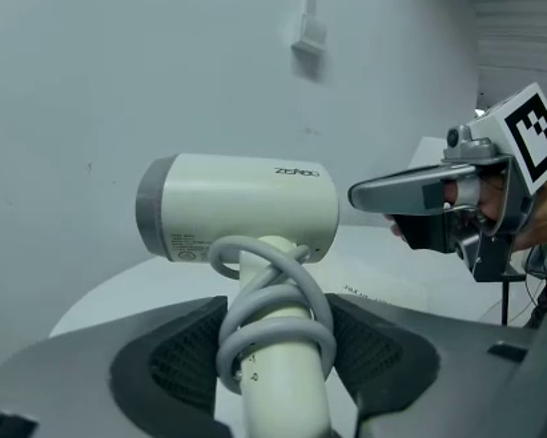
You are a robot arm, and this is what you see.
Query: Give a pixel on a handle, and its distance along the optical axis in centimetres.
Result: (277, 361), 7 centimetres
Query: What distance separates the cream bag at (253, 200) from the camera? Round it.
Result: I'd need a view that shows the cream bag, and this one doesn't.
